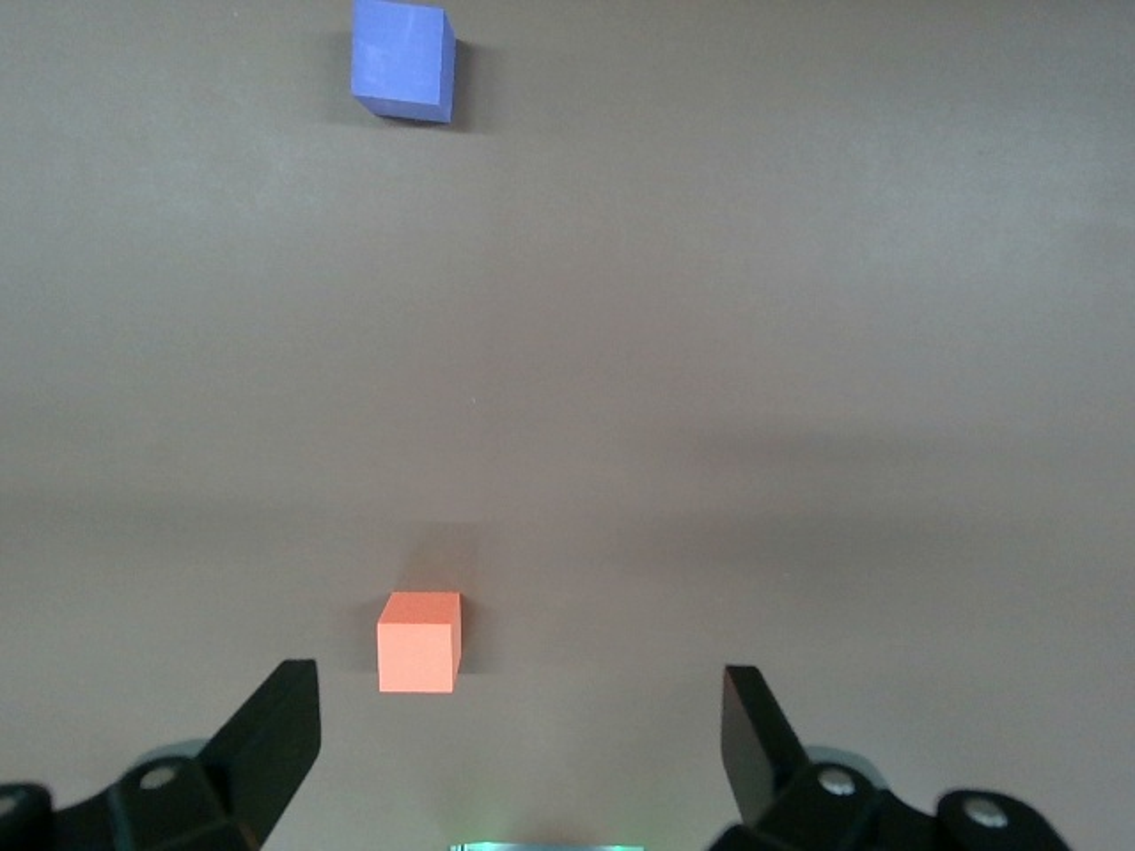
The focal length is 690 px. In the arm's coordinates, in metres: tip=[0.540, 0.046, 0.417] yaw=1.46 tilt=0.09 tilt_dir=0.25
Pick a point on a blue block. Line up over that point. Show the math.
Blue block: at (403, 45)
Going straight down, the gripper lands at: (536, 398)
Offset right in the image ≈ -0.083 m
Offset up in the image ≈ 0.251 m
Image right, in the arm's axes = (cos(yaw), sin(yaw)) = (cos(1.46), sin(1.46)) = (0.111, 0.994)
Image up, in the arm's axes = (-sin(yaw), cos(yaw)) = (-0.994, 0.111)
Move = offset right × image right + offset up × image up = -0.083 × (0.111, 0.994) + 0.251 × (-0.994, 0.111) = (-0.259, -0.055) m
New position = tip + move = (0.540, 0.046) + (-0.259, -0.055) = (0.281, -0.009) m
Distance to move = √((-0.259)² + (-0.055)²) = 0.265 m
Lined up to begin with (within 0.02 m)? 0.265 ≥ 0.02, so no
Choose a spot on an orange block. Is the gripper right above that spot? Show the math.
Orange block: at (419, 624)
Going straight down, the gripper lands at: (536, 398)
Offset right in the image ≈ -0.100 m
Offset up in the image ≈ -0.176 m
Image right, in the arm's axes = (cos(yaw), sin(yaw)) = (cos(1.46), sin(1.46)) = (0.111, 0.994)
Image up, in the arm's axes = (-sin(yaw), cos(yaw)) = (-0.994, 0.111)
Move = offset right × image right + offset up × image up = -0.100 × (0.111, 0.994) + (-0.176) × (-0.994, 0.111) = (0.164, -0.119) m
New position = tip + move = (0.540, 0.046) + (0.164, -0.119) = (0.704, -0.073) m
Distance to move = √(0.164² + (-0.119)²) = 0.203 m
Lined up (within 0.02 m)? 0.203 ≥ 0.02, so no
